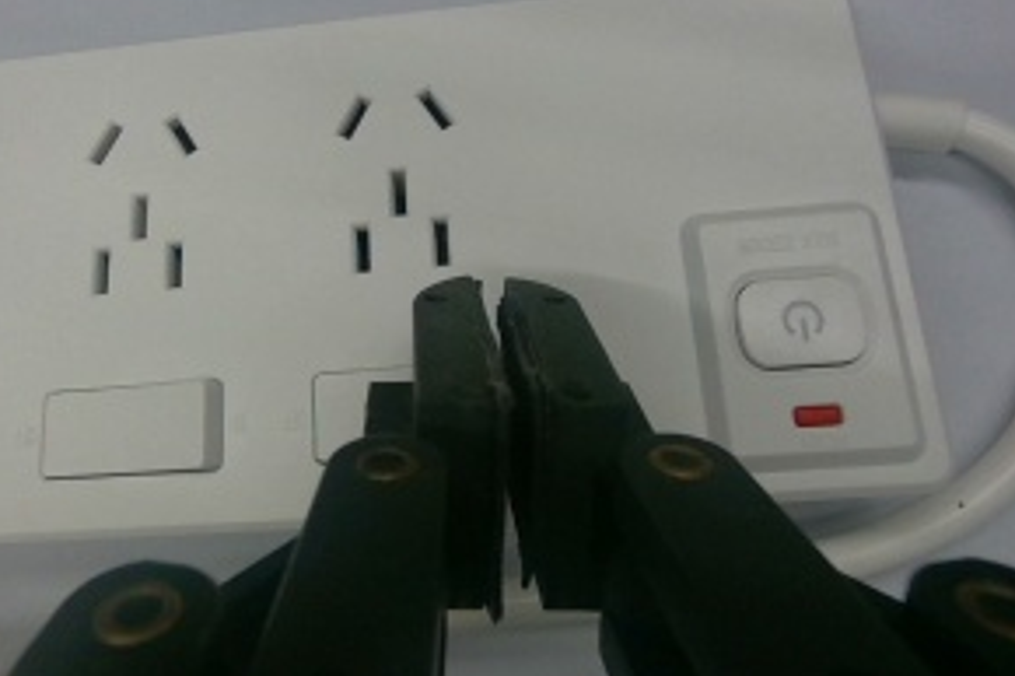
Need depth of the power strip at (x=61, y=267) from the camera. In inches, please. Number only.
5.0
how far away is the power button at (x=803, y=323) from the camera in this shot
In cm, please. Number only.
10.9
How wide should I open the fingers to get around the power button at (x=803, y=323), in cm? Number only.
1.7
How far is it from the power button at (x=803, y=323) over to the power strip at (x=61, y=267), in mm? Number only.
117
